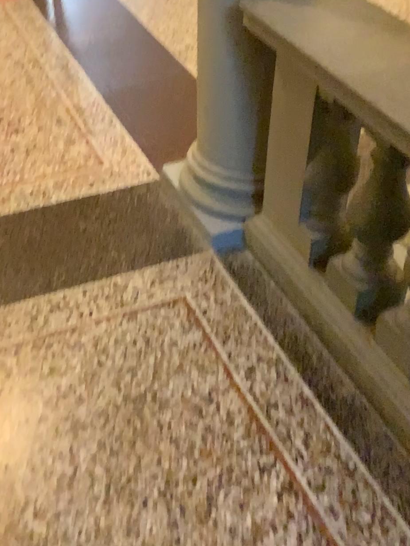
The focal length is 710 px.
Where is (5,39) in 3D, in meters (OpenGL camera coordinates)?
(-1.20, 1.41, -4.25)

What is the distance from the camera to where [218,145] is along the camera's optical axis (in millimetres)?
2519

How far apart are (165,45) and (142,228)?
1.69 metres

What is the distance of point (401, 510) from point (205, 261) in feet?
3.61

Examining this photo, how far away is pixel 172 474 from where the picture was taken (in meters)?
1.89

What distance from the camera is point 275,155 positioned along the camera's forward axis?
2.22 metres

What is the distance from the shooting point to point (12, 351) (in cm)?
222

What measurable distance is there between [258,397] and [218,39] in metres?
1.13

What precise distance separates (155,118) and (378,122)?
6.53ft

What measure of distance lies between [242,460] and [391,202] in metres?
0.82

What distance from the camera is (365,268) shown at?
203 cm

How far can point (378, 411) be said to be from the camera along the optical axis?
2022mm

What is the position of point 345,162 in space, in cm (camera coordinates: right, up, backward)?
(41, 32, -207)

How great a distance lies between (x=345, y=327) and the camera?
211 cm

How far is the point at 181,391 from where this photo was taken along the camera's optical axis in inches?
82.7

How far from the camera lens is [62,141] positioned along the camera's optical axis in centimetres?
322

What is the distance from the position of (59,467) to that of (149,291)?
0.73 meters

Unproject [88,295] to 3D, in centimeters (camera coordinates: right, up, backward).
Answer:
(-40, -7, -241)
